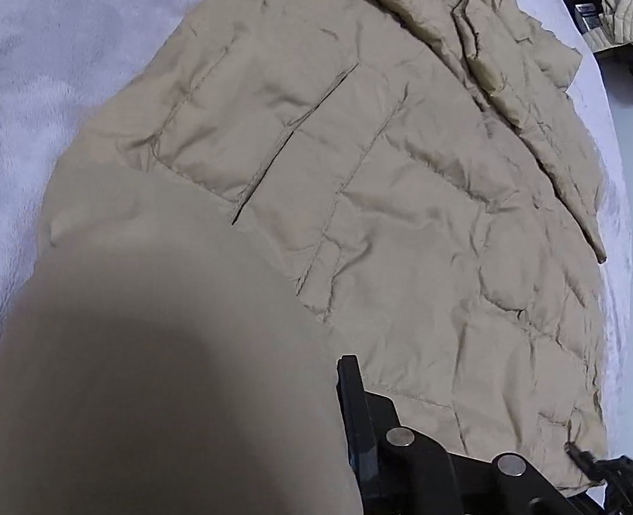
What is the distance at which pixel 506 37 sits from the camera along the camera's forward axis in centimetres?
30.4

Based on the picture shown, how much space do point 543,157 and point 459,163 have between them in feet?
0.58

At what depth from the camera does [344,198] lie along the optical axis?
0.17 metres

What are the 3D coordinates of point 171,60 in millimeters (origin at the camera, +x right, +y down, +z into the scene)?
(-60, -83, 127)

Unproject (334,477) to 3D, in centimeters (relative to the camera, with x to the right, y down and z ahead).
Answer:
(0.4, 4.5, 6.5)

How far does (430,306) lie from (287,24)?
0.559 feet

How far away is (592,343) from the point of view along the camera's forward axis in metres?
0.34

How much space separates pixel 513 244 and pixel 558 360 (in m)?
0.14

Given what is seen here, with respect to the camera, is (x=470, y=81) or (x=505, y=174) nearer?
(x=505, y=174)

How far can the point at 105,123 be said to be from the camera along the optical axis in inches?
4.48

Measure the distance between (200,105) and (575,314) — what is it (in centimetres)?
36.1

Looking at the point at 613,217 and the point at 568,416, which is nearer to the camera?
the point at 568,416

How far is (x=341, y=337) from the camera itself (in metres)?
0.15

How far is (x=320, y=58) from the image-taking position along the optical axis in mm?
172

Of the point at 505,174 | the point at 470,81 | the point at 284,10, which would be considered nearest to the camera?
the point at 284,10

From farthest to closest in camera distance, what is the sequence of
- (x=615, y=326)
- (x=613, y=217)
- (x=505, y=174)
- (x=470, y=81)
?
(x=613, y=217) > (x=615, y=326) > (x=470, y=81) > (x=505, y=174)

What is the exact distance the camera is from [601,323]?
38.0 cm

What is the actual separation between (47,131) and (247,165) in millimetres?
92

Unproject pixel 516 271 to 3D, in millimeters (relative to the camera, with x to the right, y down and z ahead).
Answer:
(139, 9, 223)

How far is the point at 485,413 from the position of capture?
193 millimetres

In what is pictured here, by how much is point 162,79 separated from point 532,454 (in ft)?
1.14

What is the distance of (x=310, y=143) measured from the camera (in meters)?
0.16
